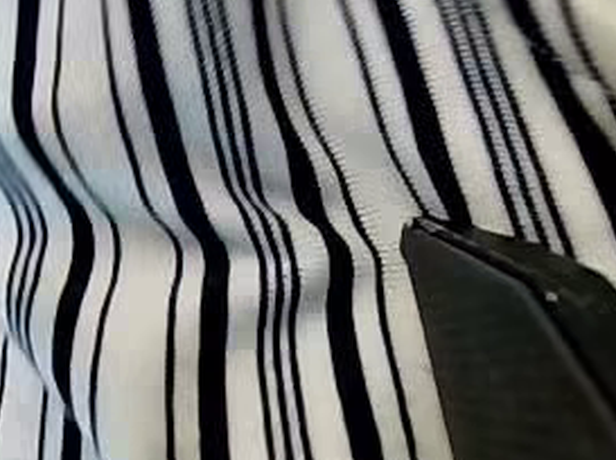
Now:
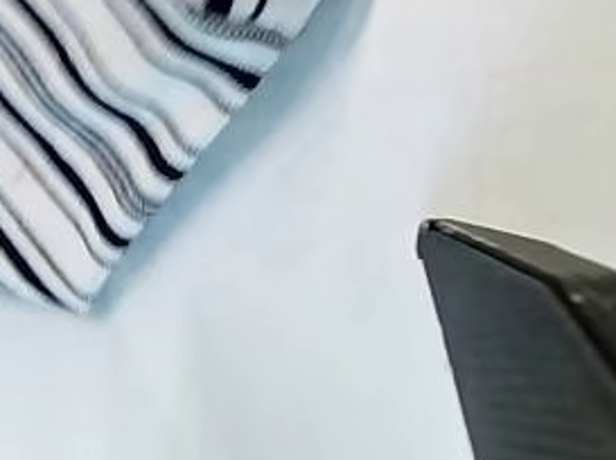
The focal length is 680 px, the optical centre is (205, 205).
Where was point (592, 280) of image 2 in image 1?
on the gripper
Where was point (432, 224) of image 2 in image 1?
on the gripper
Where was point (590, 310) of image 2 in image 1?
on the gripper
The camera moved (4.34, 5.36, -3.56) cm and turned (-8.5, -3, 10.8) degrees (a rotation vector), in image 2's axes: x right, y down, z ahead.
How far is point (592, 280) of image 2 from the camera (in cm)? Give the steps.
Match in image 1: it moves with the camera, so can't triangulate
Depth by eye ≈ 6.8 cm
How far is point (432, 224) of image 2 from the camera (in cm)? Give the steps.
Match in image 1: it moves with the camera, so can't triangulate
Depth by eye ≈ 9.2 cm
